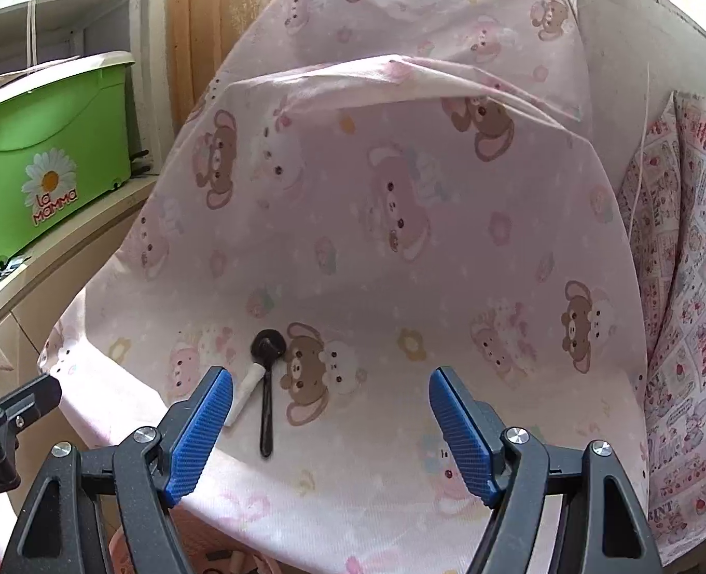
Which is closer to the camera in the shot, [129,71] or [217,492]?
[217,492]

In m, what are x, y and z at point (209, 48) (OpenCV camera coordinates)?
(-0.319, -0.551, 0.524)

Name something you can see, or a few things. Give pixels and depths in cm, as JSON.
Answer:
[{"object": "short white stick", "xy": [244, 396], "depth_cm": 21.3}, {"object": "cloth-covered seat", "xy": [384, 258], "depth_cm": 25.8}]

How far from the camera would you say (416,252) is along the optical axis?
0.249m

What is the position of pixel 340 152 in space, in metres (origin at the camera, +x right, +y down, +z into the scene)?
(-0.009, -0.108, 0.240)

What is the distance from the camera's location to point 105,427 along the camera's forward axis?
6.77 inches

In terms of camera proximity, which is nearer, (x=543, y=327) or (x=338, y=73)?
(x=338, y=73)

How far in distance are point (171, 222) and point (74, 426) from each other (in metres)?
0.233

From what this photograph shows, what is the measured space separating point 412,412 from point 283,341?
12.0 cm

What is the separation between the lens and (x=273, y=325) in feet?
0.915

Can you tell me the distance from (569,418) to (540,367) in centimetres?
5.9

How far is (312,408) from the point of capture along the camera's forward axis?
21.6 centimetres

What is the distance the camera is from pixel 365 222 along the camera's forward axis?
254 mm

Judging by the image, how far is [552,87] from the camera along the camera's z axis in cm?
24.8

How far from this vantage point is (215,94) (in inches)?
12.88

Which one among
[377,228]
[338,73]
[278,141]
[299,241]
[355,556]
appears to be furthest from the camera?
[299,241]

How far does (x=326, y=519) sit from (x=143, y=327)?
0.236 m

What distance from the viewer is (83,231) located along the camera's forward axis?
15.13 inches
